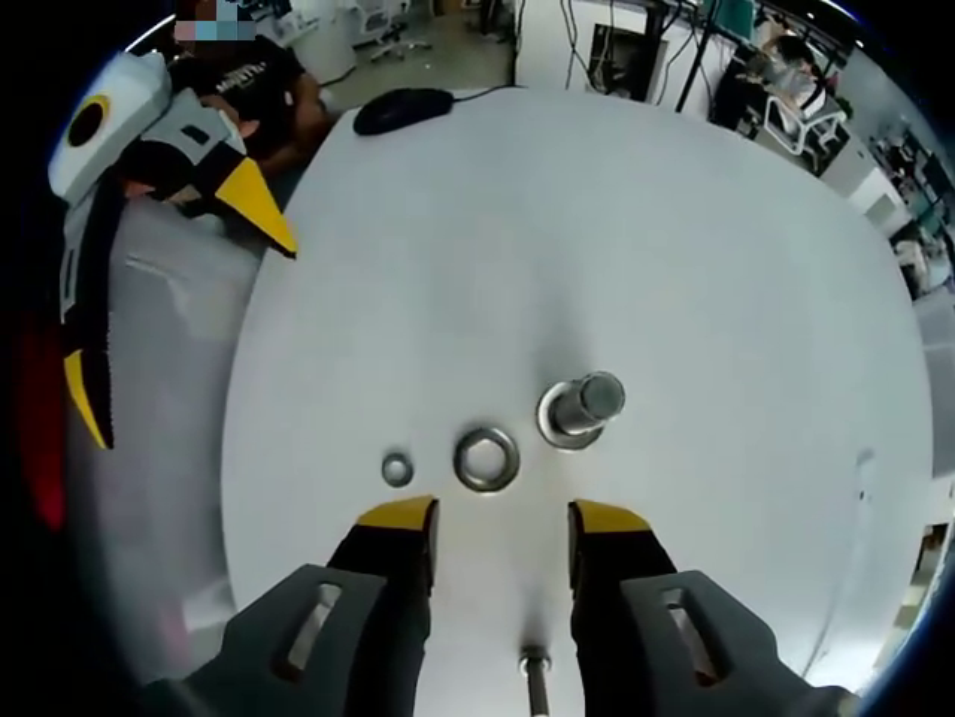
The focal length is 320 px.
Picture-wise, does getting the black mouse to the small washer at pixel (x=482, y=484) require moving it down or up?

down

Camera-relative depth: does the small washer move closer or farther to get to the black mouse?

farther

Does the small washer stay within the width that fits between gripper fingers opened to 50 mm? Reply YES or NO.

YES

